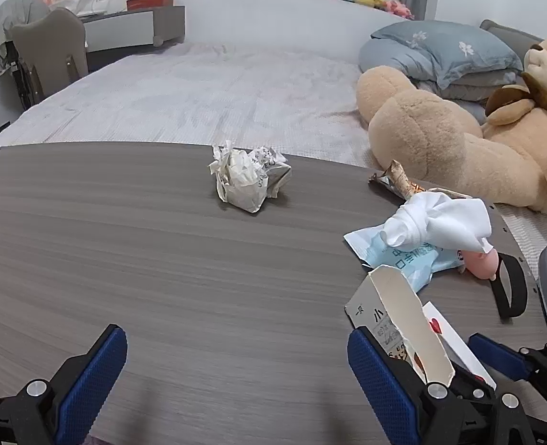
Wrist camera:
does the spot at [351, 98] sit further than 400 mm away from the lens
yes

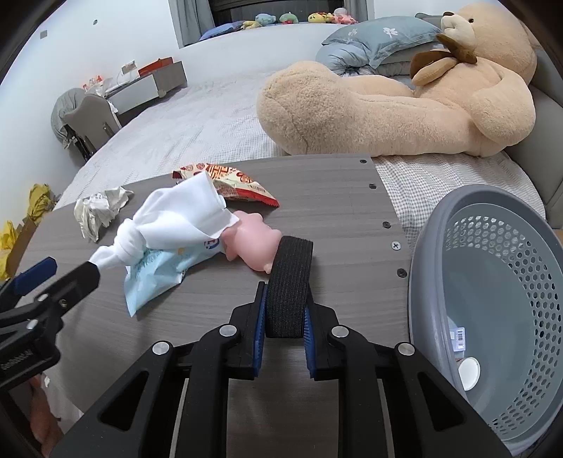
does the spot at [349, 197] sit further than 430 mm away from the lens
no

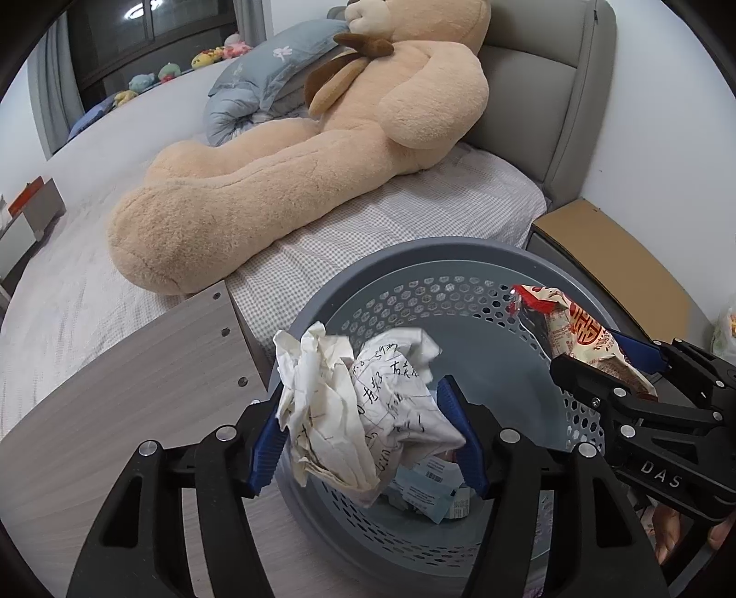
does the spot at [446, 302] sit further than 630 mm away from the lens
no

